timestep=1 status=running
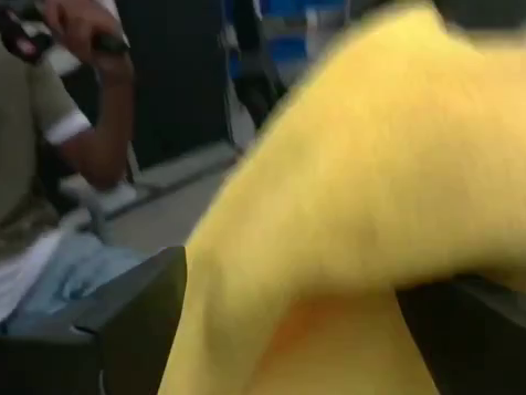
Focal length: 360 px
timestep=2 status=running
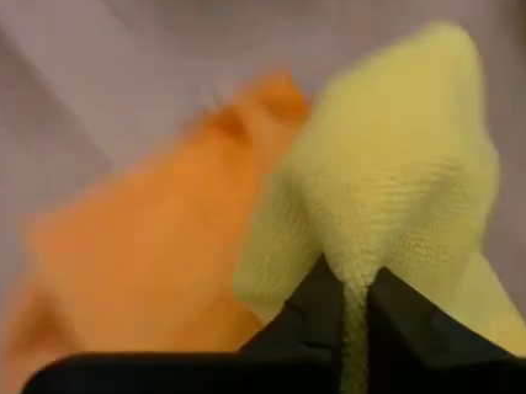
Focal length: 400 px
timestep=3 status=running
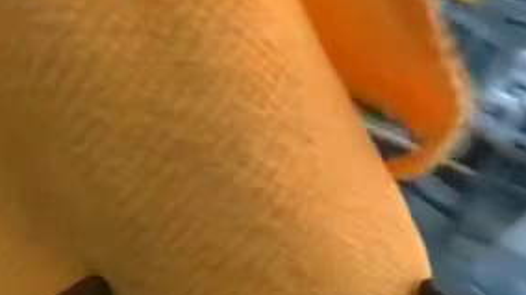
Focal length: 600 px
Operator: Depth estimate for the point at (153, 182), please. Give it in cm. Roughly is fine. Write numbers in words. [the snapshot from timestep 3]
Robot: nine centimetres
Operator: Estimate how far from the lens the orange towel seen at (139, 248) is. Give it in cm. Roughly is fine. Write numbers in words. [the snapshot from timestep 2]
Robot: seventeen centimetres
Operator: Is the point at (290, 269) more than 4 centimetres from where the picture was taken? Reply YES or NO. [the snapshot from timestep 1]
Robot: YES
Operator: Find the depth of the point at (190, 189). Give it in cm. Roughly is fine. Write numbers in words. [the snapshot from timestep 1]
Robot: two hundred twenty-three centimetres
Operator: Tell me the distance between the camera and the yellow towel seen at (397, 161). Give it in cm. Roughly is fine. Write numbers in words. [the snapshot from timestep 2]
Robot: ten centimetres
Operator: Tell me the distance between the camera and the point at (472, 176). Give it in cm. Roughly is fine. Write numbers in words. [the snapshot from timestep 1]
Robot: seven centimetres
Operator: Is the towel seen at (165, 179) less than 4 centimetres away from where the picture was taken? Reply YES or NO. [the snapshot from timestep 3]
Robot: NO
